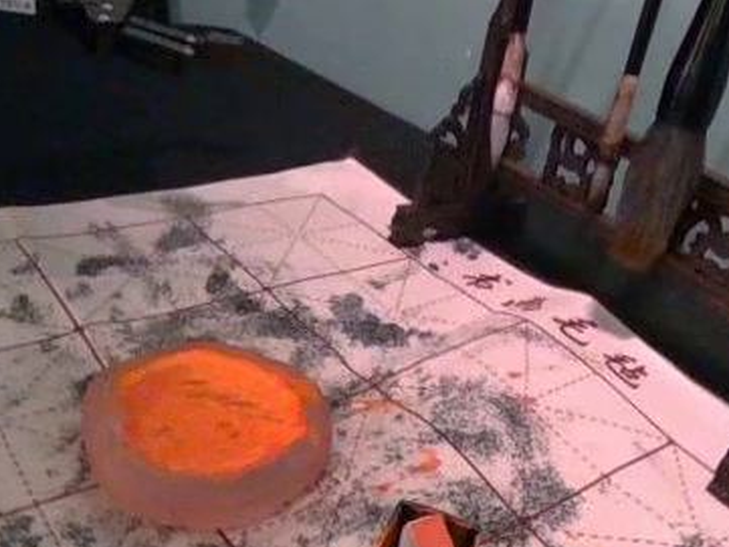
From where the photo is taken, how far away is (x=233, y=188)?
54.1cm

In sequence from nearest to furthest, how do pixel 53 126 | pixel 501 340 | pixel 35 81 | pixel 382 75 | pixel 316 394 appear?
pixel 316 394 < pixel 501 340 < pixel 53 126 < pixel 35 81 < pixel 382 75

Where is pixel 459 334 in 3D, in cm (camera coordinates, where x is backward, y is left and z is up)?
(-40.3, -4.9, -3.1)

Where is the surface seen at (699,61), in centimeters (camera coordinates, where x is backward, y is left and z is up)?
(-33.0, -14.0, 8.9)

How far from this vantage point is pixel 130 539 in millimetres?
272

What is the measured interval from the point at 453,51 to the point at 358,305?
1.013 feet

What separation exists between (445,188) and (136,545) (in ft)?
0.966

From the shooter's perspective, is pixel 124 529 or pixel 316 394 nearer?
pixel 124 529

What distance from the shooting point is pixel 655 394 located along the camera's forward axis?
14.63 inches

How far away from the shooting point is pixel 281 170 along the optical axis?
0.579 meters

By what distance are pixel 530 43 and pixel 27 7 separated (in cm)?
33.4

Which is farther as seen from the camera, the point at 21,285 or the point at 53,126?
the point at 53,126

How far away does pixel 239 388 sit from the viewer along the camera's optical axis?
0.328 meters

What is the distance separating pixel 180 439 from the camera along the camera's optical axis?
29.9 centimetres

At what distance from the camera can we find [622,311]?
44.0cm

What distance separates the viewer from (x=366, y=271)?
46.1 cm

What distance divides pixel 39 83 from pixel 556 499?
0.558 metres

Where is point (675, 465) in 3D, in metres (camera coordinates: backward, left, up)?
(-0.330, -0.135, -0.083)

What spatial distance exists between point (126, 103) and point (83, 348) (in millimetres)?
347

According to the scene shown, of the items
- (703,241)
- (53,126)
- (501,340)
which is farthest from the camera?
(53,126)

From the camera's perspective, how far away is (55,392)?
337 millimetres

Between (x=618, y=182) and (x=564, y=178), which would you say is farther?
(x=618, y=182)

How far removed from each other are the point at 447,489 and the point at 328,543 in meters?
0.054
